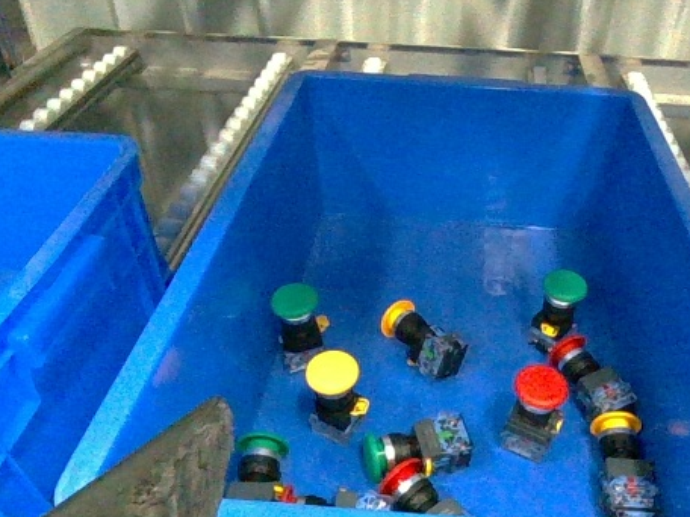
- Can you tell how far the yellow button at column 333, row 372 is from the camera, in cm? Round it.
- 45 centimeters from the camera.
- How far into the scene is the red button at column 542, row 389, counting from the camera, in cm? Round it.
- Roughly 44 centimeters from the viewpoint.
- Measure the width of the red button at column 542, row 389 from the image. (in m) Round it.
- That'd be about 0.04 meters.
